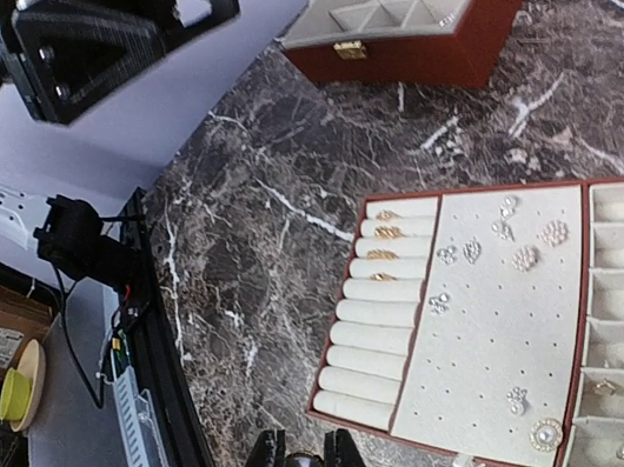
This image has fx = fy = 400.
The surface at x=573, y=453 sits 5.5 inches from the camera.
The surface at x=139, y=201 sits 25.5 inches from the camera.
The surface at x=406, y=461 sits 8.0 inches from the camera.
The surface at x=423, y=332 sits 8.3 inches from the camera.
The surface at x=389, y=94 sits 14.1 inches from the camera.
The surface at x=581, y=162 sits 8.4 inches from the camera.
